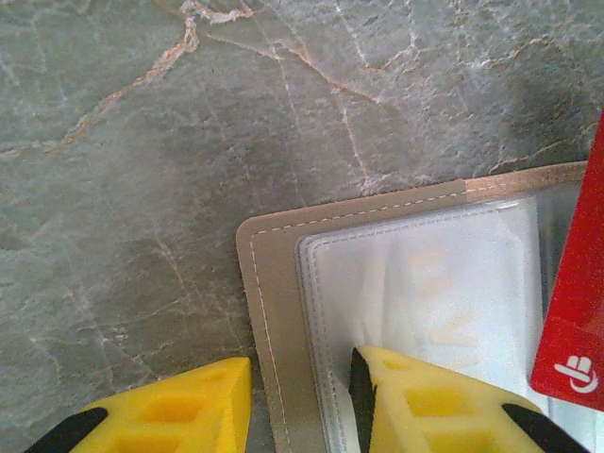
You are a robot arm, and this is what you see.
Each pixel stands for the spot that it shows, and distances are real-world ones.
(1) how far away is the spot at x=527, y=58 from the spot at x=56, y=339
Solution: 13.2 cm.
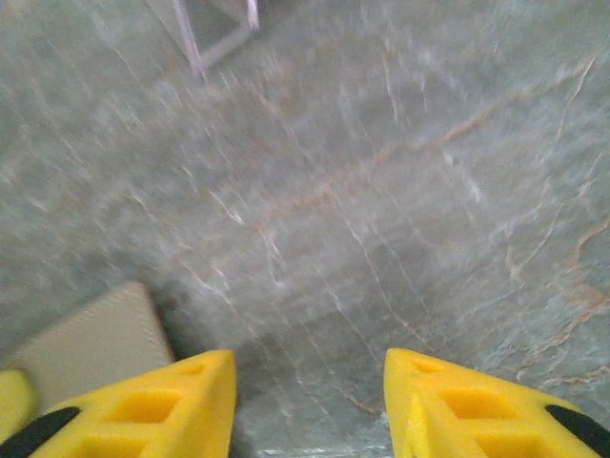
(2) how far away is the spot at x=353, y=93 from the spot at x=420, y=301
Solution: 8.3 cm.
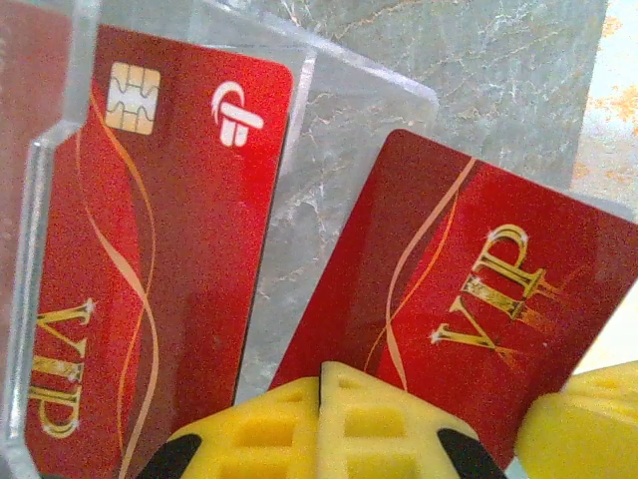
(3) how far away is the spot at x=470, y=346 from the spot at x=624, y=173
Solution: 44.7 cm.
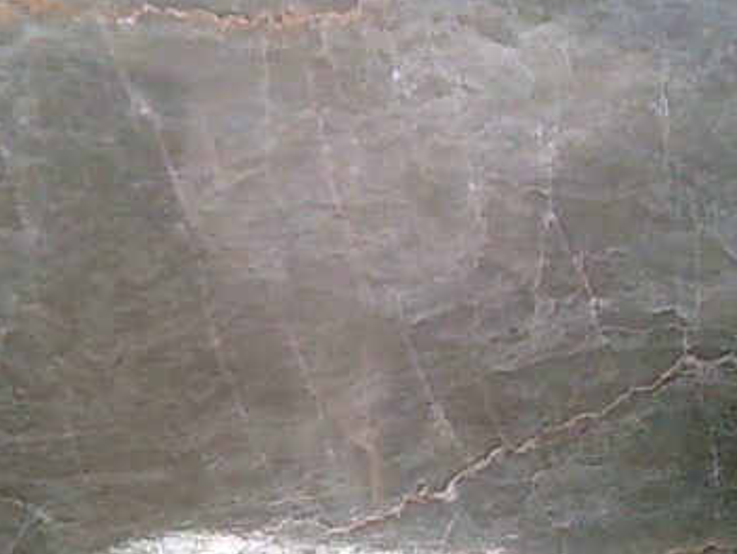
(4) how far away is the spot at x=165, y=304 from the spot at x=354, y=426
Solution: 3.5 cm.
